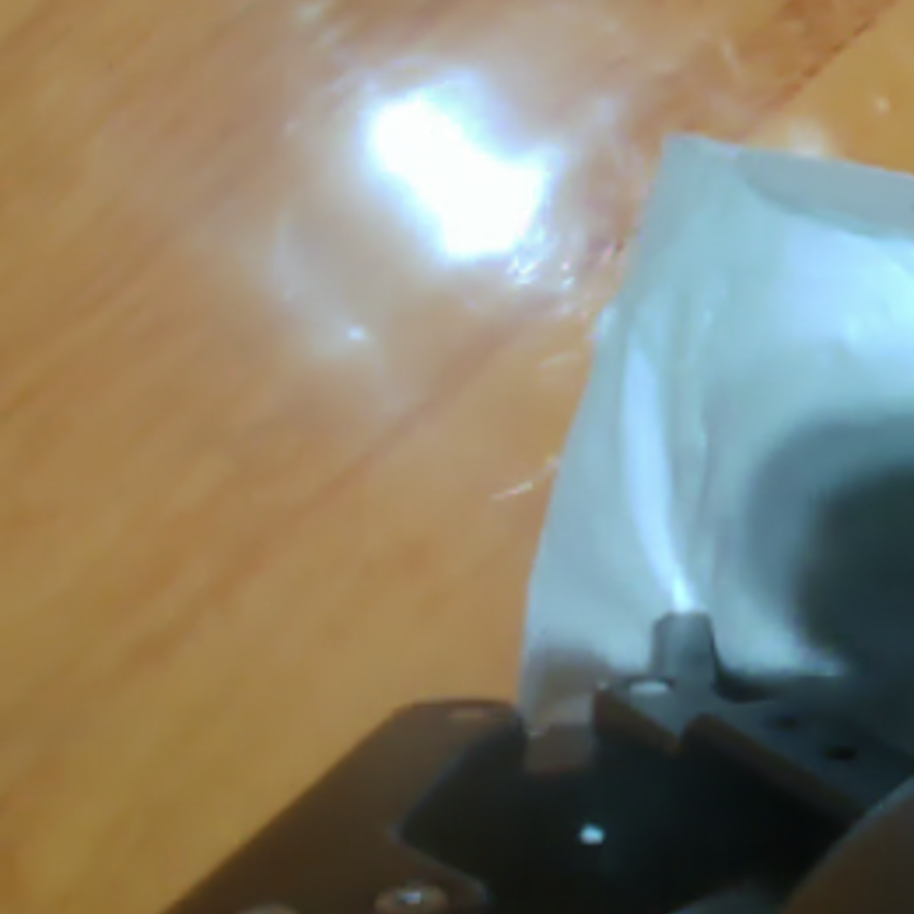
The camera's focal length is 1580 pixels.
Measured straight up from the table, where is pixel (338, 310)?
0 mm
